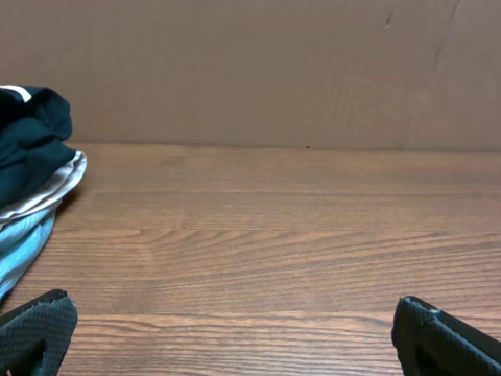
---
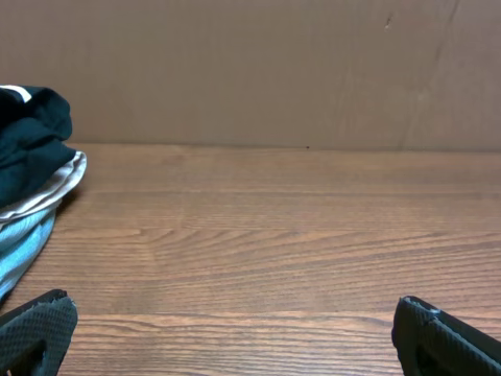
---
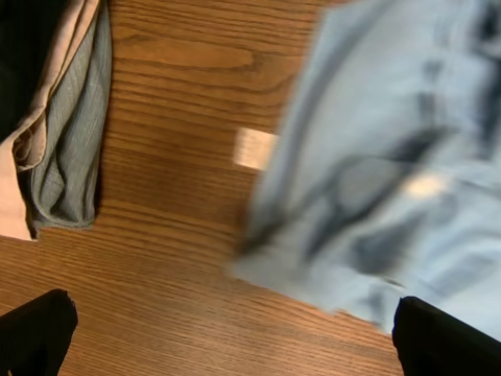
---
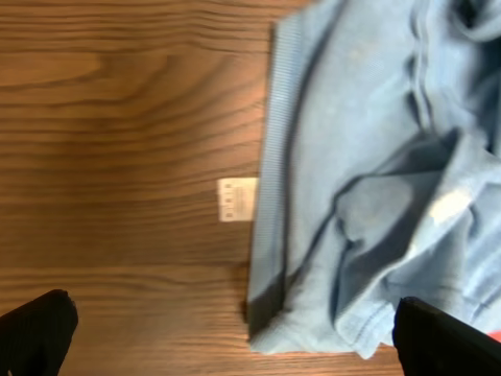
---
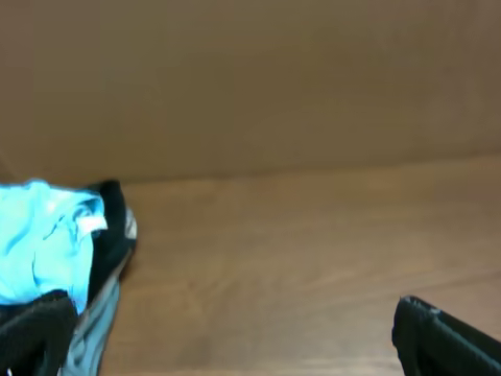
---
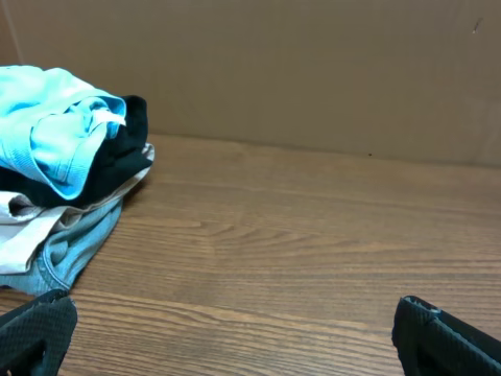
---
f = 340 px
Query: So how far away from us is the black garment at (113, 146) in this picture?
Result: 35.5 cm
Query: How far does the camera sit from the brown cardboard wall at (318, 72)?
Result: 54.2 cm
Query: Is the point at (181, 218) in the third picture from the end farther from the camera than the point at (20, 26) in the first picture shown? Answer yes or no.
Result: no
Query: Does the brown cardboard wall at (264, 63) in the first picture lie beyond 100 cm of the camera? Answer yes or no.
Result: no
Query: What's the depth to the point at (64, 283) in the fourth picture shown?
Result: 20.2 cm
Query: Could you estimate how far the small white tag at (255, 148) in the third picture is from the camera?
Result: 24.1 cm
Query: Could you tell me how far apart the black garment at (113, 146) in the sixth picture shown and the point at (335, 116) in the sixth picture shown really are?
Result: 37.7 cm
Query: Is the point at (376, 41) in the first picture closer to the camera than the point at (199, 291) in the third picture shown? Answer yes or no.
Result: no
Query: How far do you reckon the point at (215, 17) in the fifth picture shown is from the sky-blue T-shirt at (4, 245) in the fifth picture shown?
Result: 39.4 cm
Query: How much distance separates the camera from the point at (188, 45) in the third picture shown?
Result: 23.3 cm
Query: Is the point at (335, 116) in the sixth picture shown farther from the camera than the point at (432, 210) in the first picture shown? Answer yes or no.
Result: yes
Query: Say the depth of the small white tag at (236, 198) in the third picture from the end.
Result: 20.2 cm
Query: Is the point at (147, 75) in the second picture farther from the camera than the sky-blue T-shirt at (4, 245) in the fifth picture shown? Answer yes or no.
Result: yes
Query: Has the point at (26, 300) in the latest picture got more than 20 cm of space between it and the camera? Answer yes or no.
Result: yes
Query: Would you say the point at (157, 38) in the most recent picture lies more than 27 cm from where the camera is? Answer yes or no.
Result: yes
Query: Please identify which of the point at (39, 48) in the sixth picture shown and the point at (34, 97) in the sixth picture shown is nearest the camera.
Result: the point at (34, 97) in the sixth picture shown
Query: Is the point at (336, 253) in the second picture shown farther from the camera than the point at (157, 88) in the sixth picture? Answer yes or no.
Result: no
